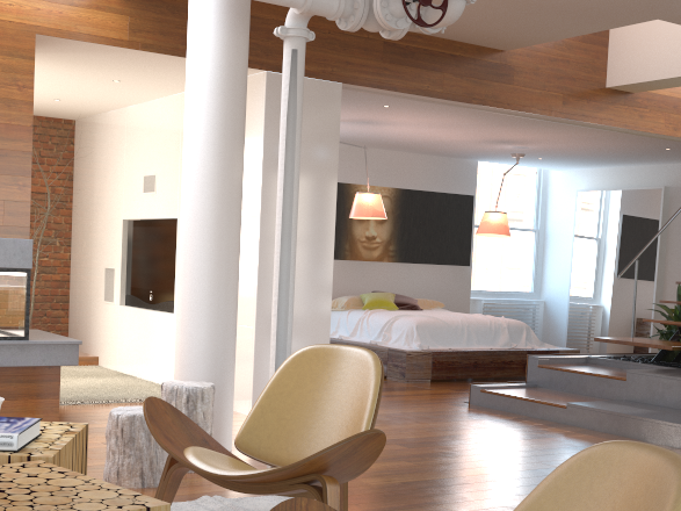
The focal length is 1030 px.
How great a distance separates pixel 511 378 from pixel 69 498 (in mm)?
8227

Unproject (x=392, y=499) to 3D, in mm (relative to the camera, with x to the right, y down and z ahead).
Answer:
(234, 1094, 4560)

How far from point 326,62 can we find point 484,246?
6.37 meters

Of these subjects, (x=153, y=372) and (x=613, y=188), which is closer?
(x=153, y=372)

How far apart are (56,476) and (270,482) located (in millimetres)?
1070

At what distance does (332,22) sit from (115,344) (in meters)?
3.44

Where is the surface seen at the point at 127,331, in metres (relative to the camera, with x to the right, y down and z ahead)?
(-1.79, 0.64, 8.57)

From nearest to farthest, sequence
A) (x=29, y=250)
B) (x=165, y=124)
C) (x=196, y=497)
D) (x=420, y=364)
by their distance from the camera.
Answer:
(x=196, y=497)
(x=29, y=250)
(x=165, y=124)
(x=420, y=364)

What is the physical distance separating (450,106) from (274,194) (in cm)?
222

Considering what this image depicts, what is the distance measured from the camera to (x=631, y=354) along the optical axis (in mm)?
8933

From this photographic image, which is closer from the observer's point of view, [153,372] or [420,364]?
[153,372]

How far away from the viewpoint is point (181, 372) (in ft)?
17.8

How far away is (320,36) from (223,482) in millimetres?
4244

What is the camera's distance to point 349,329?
10403 mm

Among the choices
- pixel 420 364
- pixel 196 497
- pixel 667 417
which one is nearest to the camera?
pixel 196 497

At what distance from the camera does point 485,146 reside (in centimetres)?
1112

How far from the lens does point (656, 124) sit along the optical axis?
895 cm

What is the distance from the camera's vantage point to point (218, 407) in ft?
17.8

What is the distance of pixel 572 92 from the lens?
837 cm

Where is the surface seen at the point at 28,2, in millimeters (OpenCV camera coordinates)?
(-1775, -1430, 5903)

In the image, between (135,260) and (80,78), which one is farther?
(135,260)

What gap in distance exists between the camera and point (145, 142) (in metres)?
8.38

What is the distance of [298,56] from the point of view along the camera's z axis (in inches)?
196
